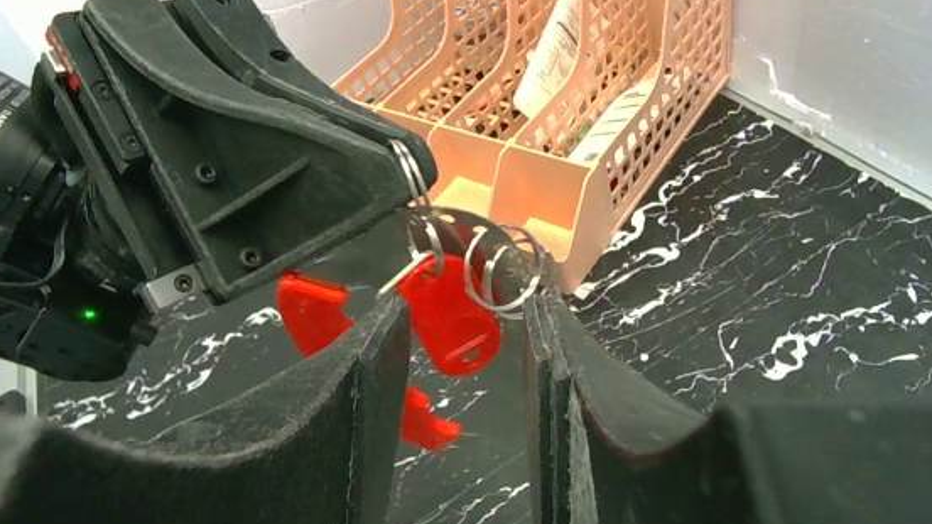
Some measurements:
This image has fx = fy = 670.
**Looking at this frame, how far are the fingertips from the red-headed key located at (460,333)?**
About 35 millimetres straight-line.

